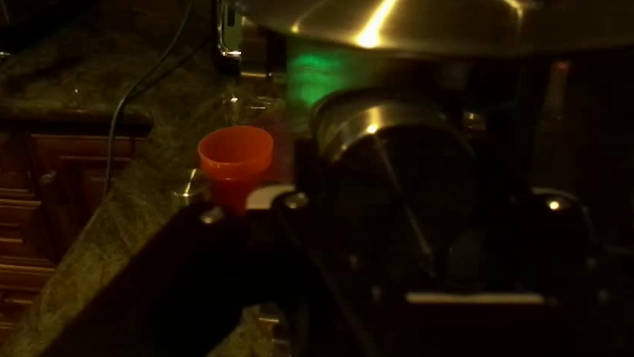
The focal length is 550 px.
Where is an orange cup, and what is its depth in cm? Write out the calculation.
Pixel: (234, 148)
Endpoints: (198, 146), (262, 178)
Apparent size = sqrt((262 - 198)^2 + (178 - 146)^2) = 72 px
Actual size: about 7.5 cm
Distance from the camera = focal length * actual size / apparent size = 550 * 7.5 / 72 = 57.3 cm
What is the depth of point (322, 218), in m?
0.119
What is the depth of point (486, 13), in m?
0.156
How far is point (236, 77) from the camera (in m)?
0.974
